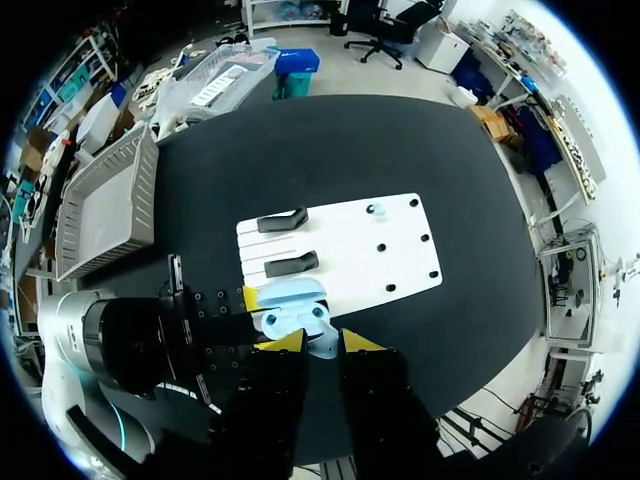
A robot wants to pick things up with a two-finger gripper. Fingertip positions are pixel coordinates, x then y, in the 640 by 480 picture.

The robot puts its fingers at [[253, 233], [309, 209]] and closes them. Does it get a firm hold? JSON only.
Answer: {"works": true}

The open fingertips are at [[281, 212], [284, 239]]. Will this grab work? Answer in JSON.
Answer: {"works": true}

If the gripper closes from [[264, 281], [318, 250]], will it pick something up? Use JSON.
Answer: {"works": true}

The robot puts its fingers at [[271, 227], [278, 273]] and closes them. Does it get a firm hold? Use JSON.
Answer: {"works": false, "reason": "finger_hits_object"}

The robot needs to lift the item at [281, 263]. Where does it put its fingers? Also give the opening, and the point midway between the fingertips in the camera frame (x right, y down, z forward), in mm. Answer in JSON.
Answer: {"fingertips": [[288, 251], [294, 282]], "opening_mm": 42, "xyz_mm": [-43, 21, 278]}

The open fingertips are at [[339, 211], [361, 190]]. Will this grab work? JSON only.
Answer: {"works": false, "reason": "misses"}

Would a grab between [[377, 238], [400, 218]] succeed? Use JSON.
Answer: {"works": false, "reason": "misses"}

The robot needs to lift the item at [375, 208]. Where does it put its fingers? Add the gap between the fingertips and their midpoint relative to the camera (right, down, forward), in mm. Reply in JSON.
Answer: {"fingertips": [[361, 213], [387, 211]], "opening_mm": 43, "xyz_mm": [75, -59, 306]}

